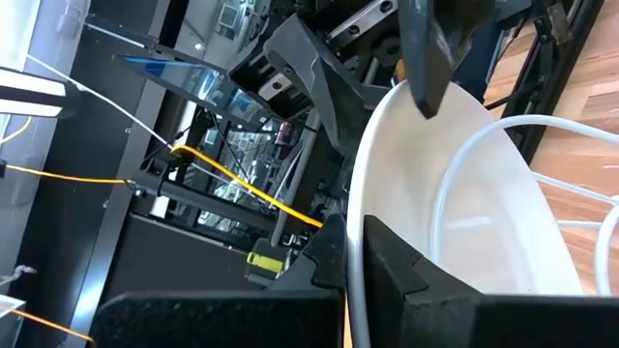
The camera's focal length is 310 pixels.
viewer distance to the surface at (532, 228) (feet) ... 0.6
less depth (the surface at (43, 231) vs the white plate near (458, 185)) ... white plate near (458, 185)
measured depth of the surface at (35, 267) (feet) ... 11.4
